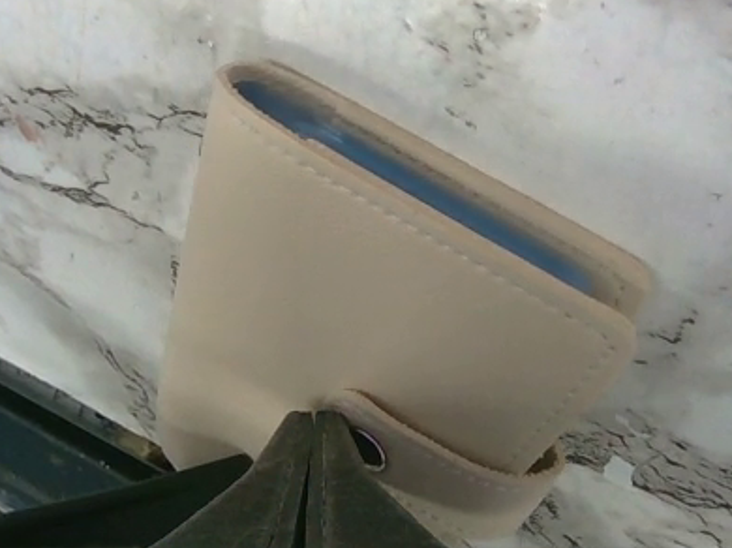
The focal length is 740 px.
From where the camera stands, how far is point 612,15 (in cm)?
10.0

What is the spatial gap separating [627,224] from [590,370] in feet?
0.078

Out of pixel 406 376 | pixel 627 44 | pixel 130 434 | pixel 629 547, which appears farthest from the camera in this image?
pixel 130 434

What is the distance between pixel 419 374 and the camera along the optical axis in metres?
0.124

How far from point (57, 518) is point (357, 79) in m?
0.100

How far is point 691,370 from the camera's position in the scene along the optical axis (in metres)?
0.122

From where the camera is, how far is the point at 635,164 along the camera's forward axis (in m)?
0.109

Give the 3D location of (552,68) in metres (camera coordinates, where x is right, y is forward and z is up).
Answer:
(0.026, 0.107, 0.029)

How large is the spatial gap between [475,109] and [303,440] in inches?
2.36

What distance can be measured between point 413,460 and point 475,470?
0.013 metres

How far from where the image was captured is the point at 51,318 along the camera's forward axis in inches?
7.90

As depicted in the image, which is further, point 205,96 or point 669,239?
point 205,96

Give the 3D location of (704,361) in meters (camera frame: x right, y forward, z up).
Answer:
(0.055, 0.120, -0.014)

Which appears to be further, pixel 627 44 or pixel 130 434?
pixel 130 434

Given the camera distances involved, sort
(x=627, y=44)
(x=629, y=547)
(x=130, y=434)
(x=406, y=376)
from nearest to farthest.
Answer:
(x=627, y=44) → (x=406, y=376) → (x=629, y=547) → (x=130, y=434)

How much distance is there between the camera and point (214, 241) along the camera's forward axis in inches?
5.44

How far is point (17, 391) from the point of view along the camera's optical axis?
25.5 cm

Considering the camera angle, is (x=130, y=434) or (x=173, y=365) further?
(x=130, y=434)

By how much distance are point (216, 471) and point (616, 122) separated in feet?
0.369

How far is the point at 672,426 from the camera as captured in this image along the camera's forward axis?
129 millimetres

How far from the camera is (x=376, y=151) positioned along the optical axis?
0.122 metres

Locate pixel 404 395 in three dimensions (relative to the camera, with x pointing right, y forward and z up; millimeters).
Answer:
(7, 129, -21)

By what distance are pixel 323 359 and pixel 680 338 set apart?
6.2cm
